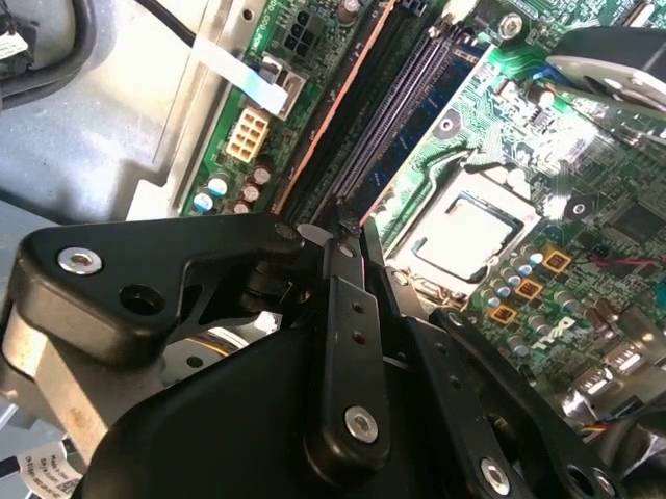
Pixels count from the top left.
The camera is separated from the spot at pixel (248,145) by 15.8 centimeters.
The motherboard @ (541,136) is at a depth of 16.7 centimeters.
From the viewpoint of this photo, the spot at pixel (633,158) is 17.2 centimeters away.
In the real scene, the motherboard @ (541,136) and the spot at pixel (248,145) are separated by 11.9 centimeters, point to point.
As the crow flies, the spot at pixel (42,104) to the spot at pixel (242,246) is 14.5 centimeters.
The range from the camera to the spot at pixel (242,246) is 9.7 centimeters.
